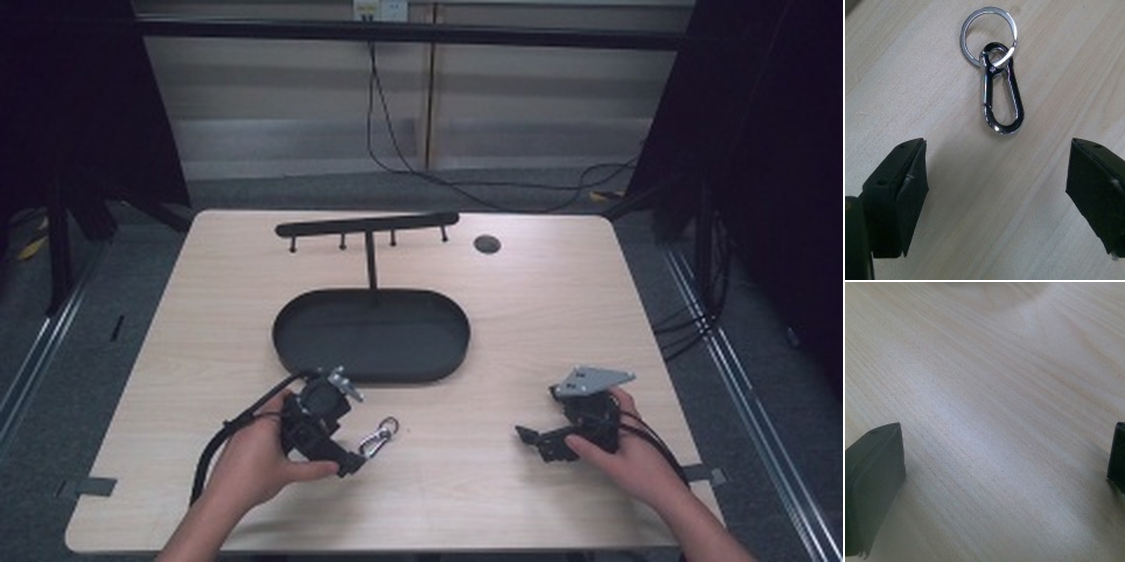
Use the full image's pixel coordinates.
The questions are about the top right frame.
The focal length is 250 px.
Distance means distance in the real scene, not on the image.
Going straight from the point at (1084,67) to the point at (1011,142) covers 0.062 metres.
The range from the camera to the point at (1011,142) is 0.136 metres.
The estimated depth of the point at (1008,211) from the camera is 0.133 metres.
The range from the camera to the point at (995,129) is 0.128 metres.
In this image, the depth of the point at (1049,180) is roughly 0.138 metres.
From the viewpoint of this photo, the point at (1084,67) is 0.147 metres away.
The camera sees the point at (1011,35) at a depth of 0.141 metres.
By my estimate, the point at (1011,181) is 0.135 metres from the camera.
